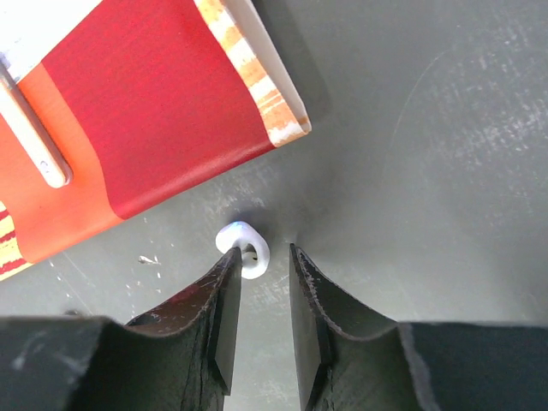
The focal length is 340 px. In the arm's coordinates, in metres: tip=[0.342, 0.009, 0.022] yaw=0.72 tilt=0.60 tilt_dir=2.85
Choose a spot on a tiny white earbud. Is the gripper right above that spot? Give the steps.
Tiny white earbud: at (238, 235)
Where the gripper would land: (267, 250)
Gap right in the picture ≈ -0.013 m
Gap up in the picture ≈ 0.008 m
Picture right, in the arm's axes = (cos(yaw), sin(yaw)) = (cos(0.72), sin(0.72)) = (0.752, 0.659)
Picture up, in the arm's axes = (-sin(yaw), cos(yaw)) = (-0.659, 0.752)
Move = gap right × picture right + gap up × picture up = -0.013 × (0.752, 0.659) + 0.008 × (-0.659, 0.752) = (-0.015, -0.003) m
Target = tip + move = (0.342, 0.009) + (-0.015, -0.003) = (0.327, 0.006) m
Distance to move = √((-0.015)² + (-0.003)²) = 0.015 m
Lined up (within 0.02 m)? 0.015 < 0.02, so yes
